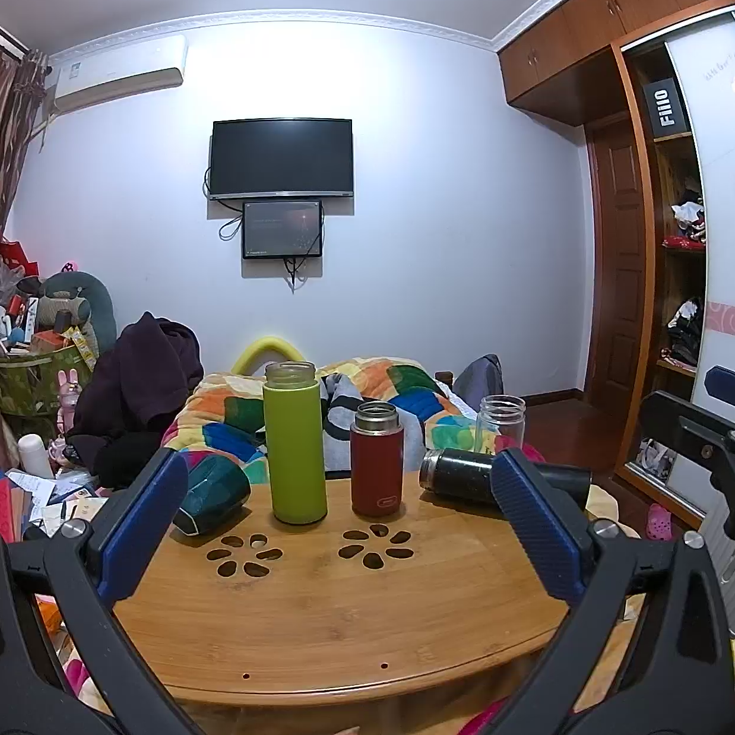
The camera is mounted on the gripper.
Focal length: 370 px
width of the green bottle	5.9 centimetres
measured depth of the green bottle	36.0 centimetres
